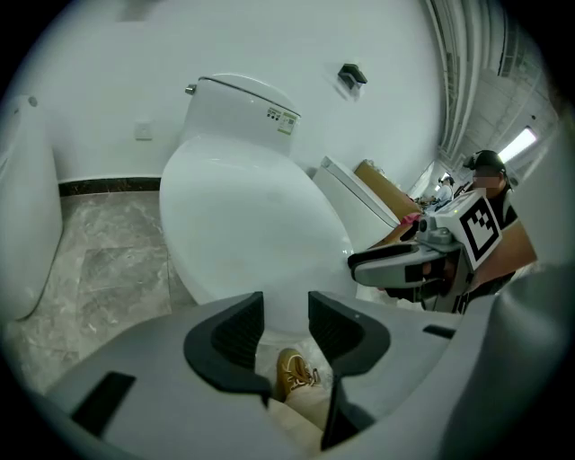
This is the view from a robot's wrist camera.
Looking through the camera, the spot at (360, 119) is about 88.2 cm away.
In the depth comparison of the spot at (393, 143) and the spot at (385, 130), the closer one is the spot at (385, 130).
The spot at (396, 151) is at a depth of 147.1 cm.
